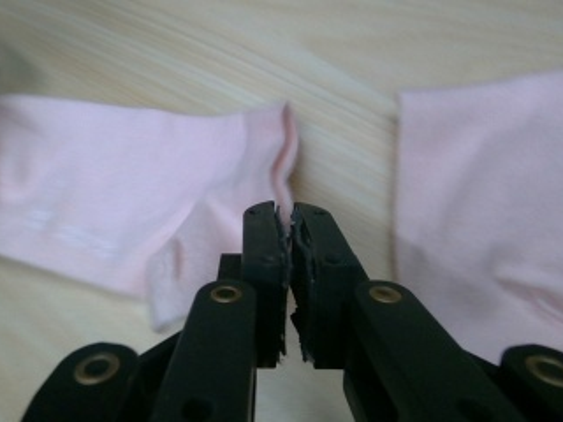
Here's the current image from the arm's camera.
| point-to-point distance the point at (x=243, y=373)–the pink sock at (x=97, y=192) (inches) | 5.4 |
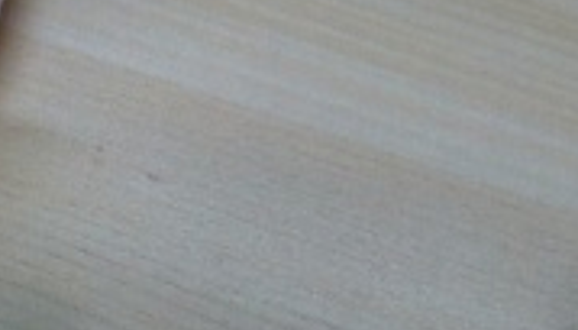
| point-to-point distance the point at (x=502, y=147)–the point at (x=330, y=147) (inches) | 1.1 |
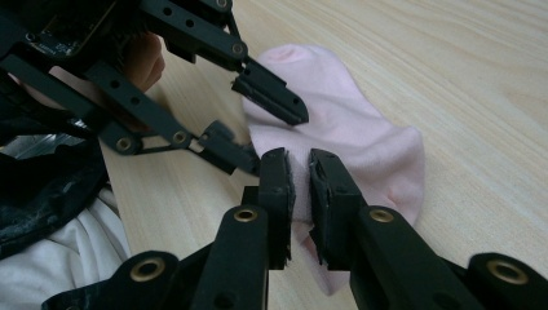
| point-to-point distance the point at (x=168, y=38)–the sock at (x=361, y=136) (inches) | 4.1 |
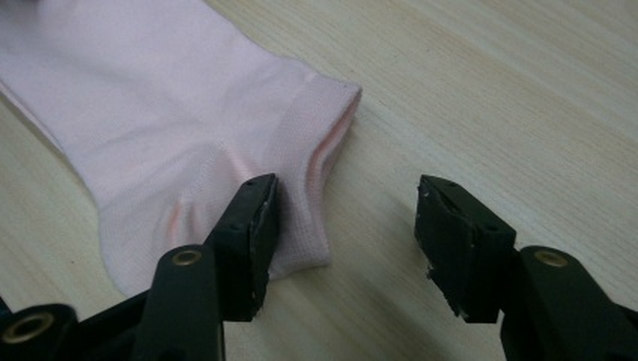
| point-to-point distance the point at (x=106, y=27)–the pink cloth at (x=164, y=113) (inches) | 2.0 |
